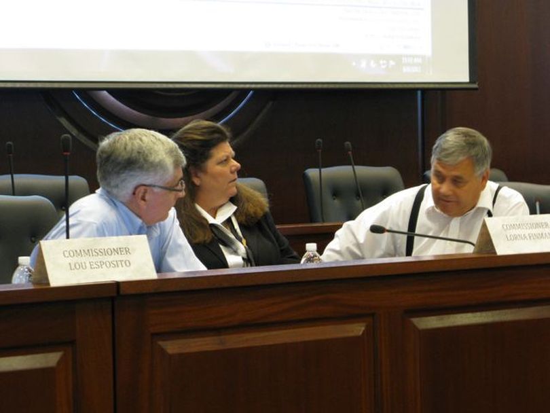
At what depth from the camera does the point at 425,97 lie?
1056 cm

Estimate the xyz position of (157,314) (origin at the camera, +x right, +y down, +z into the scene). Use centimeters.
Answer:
(-23, 21, 334)

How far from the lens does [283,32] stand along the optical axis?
9.18 meters

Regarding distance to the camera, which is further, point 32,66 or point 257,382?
point 32,66

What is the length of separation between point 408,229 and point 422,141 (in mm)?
4938

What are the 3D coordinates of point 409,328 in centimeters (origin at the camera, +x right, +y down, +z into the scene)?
(30, 27, 377)

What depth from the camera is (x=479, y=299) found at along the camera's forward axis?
12.9 ft

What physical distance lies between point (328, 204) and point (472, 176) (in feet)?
7.94

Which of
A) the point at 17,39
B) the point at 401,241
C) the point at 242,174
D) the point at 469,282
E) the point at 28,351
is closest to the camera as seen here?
the point at 28,351

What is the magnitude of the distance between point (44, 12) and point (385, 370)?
4.90 meters

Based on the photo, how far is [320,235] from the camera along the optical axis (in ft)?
23.6

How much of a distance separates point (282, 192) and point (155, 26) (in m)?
1.77

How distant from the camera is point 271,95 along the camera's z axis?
9.84 meters

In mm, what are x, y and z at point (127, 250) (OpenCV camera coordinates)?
(-302, 91, 3455)

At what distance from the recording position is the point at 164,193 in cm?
467

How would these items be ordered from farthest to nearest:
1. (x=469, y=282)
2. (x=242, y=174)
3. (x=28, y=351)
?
(x=242, y=174)
(x=469, y=282)
(x=28, y=351)

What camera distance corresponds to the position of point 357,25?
31.0 ft

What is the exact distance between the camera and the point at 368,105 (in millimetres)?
10398

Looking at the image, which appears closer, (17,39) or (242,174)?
(17,39)

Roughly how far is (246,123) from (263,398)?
20.9 ft

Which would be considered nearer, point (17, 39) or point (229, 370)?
point (229, 370)

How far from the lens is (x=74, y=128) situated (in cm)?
909

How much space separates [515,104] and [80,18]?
3630 millimetres
